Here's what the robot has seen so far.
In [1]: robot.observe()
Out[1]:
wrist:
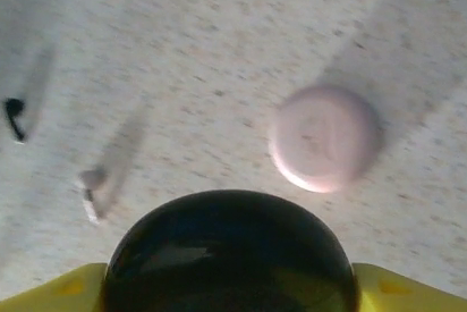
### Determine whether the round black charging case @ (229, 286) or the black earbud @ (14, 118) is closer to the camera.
the round black charging case

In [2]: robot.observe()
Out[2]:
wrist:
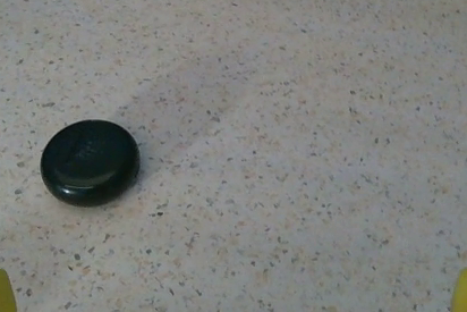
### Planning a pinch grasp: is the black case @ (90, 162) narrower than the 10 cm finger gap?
yep

